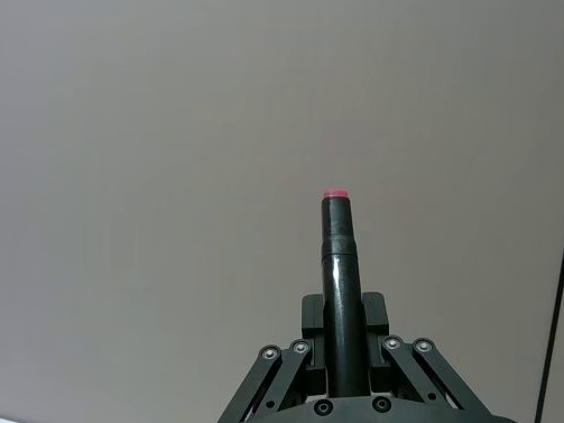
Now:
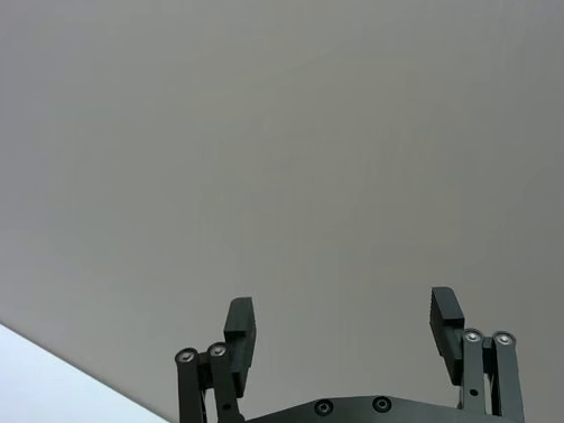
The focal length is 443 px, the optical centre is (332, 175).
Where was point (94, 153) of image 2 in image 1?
[4, 243]
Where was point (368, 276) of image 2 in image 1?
[253, 302]
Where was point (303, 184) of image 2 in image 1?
[189, 240]
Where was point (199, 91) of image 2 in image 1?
[86, 177]
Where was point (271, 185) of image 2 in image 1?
[164, 245]
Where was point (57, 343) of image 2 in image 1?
[6, 413]
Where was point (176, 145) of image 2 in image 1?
[77, 225]
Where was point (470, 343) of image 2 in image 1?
on the gripper
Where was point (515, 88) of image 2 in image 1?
[328, 145]
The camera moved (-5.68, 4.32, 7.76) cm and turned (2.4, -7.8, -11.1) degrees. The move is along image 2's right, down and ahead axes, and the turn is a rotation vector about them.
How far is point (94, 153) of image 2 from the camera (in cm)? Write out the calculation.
In image 1: (4, 243)
Lens distortion: small
Corrected for the turn = (4, 243) rotated by (-2.4, 7.8, 11.1) degrees = (80, 202)
Shift in y = 202 − 153 = 49 px
Pixels from centre = 202 − 175 = 27 px
Depth = (focal length × move down − pixels from centre × move ahead) ÷ shift = (443 × 4.32 − 27 × 7.76) ÷ 49 = (1913.76 − 209.52) ÷ 49 = 1704.24 ÷ 49 = 34.8 cm
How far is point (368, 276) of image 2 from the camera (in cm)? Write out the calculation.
In image 1: (253, 302)
Lens distortion: small
Corrected for the turn = (253, 302) rotated by (-2.4, 7.8, 11.1) degrees = (289, 308)
Shift in x = 289 − 368 = -79 px
Pixels from centre = 289 − 332 = -43 px
Depth = (focal length × move right − pixels from centre × move ahead) ÷ shift = (443 × (-5.68) − (-43) × 7.76) ÷ (-79) = (-2516.24 − (-333.68)) ÷ (-79) = -2182.56 ÷ (-79) = 27.6 cm
